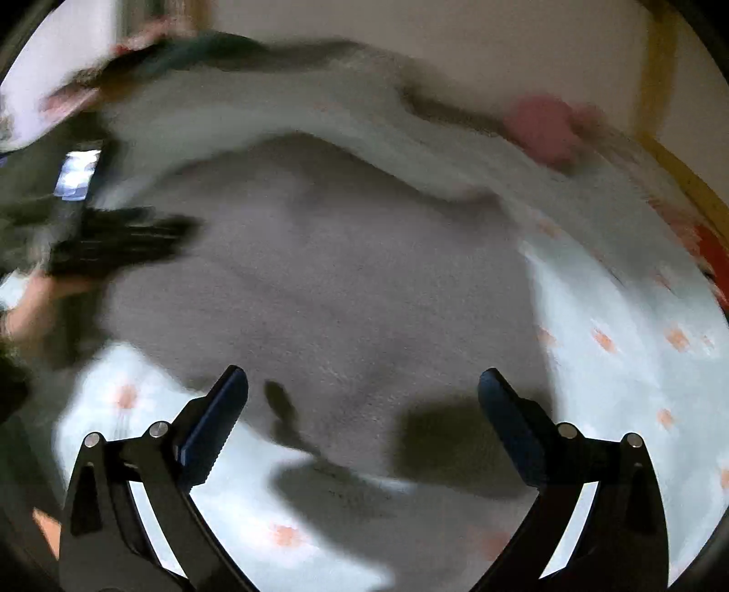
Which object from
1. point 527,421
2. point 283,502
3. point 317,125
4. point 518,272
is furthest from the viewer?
point 317,125

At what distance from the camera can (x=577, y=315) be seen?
8.27 inches

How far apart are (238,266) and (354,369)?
119mm

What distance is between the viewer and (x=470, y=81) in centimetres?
71.6

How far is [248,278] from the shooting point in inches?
7.54

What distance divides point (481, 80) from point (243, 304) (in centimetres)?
103.8

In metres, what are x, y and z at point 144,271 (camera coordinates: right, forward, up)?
(-0.191, 0.186, 0.023)

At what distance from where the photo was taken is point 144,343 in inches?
5.81

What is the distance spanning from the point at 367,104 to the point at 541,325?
48.7cm

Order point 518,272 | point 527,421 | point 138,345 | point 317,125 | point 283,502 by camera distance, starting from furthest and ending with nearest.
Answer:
point 317,125, point 518,272, point 138,345, point 283,502, point 527,421

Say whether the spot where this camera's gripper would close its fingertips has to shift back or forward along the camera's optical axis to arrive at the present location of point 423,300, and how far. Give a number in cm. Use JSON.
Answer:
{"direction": "forward", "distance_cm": 6.6}

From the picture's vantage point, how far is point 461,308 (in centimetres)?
19.6

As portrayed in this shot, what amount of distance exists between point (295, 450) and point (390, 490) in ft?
0.17

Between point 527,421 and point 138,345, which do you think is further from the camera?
point 138,345

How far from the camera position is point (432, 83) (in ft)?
2.52

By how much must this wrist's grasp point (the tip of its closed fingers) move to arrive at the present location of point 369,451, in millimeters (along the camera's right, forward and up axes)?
(0, 0, -42)

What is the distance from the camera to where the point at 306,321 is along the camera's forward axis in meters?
0.17

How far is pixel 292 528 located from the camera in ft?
0.33

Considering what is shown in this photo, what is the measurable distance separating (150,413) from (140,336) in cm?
5.9

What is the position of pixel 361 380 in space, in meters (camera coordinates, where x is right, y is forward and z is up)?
(-0.003, 0.152, -0.046)

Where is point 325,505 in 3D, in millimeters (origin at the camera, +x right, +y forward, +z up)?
(-20, 109, -101)

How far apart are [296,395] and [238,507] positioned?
0.07 m

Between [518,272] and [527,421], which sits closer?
[527,421]

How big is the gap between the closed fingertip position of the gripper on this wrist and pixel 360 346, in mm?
37

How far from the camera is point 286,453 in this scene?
125 millimetres

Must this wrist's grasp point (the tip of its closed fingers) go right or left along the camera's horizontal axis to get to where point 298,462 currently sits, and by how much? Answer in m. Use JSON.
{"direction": "left", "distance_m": 0.035}

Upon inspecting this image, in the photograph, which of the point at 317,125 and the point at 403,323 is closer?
the point at 403,323
